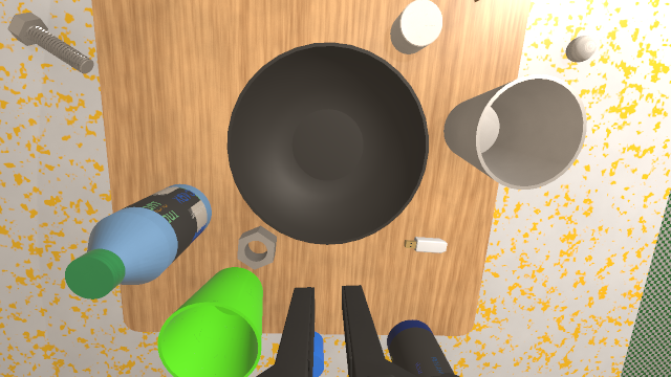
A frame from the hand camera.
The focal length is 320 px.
lens-to-nut located at x=255, y=257 distance: 14.0 in.
the bottle located at x=139, y=241 distance from the nut located at x=255, y=257: 5.5 in.
camera depth of pixel x=92, y=29: 12.1 in.
camera-to-pixel x=419, y=267 distance: 15.1 in.
the bowl located at x=327, y=143 depth: 13.4 in.
